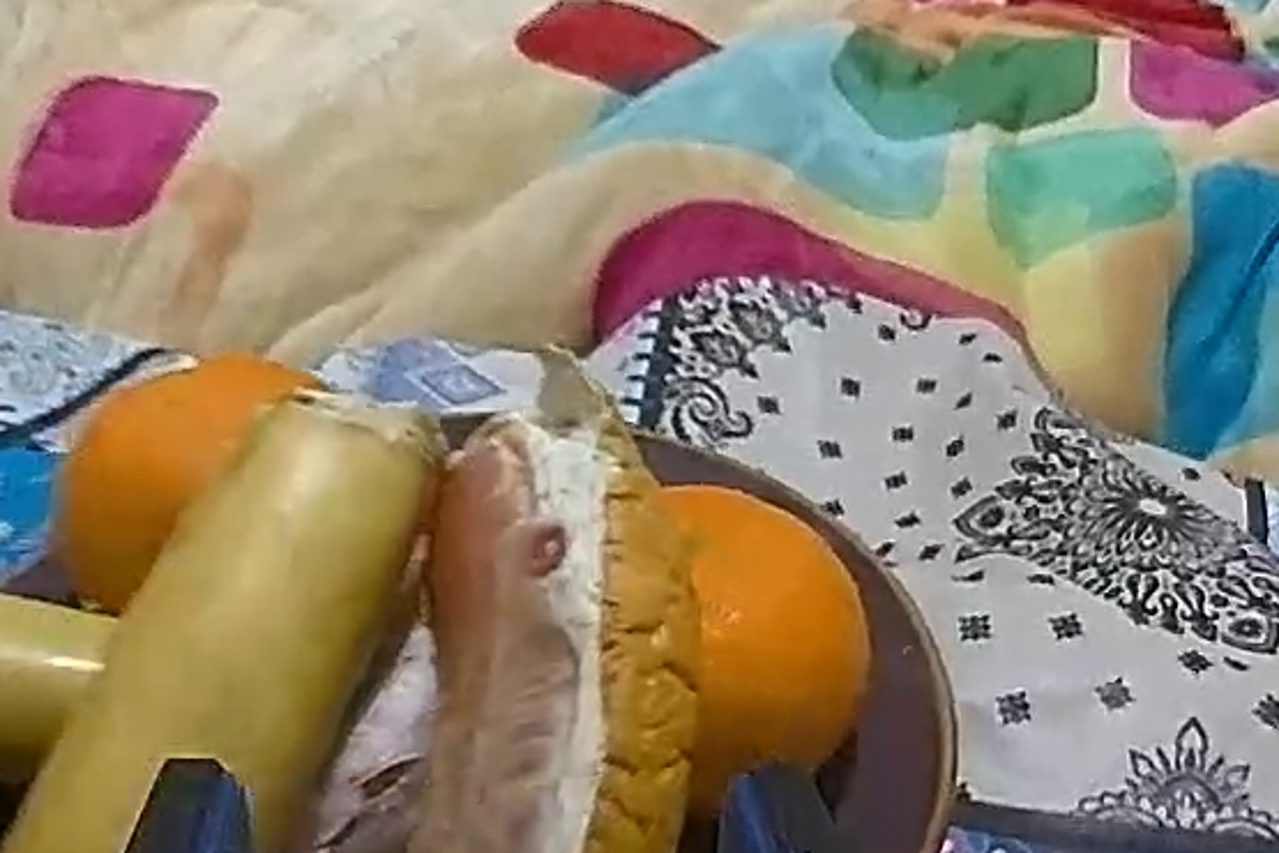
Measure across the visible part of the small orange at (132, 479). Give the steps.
Real span ≈ 5.4 cm
Endpoints: (61, 561), (240, 356)
Span in pixels = √((240 - 61)² + (561 - 356)²) = 272 px
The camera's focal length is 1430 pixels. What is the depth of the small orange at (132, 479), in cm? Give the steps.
Distance = focal length × real span / span in pixels = 1430 × 5.4 / 272 = 28.4 cm
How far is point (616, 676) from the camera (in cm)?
18.9
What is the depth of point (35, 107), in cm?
65.1
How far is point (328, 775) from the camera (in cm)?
21.8
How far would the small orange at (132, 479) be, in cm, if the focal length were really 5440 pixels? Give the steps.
Distance = focal length × real span / span in pixels = 5440 × 5.4 / 272 = 108.0 cm
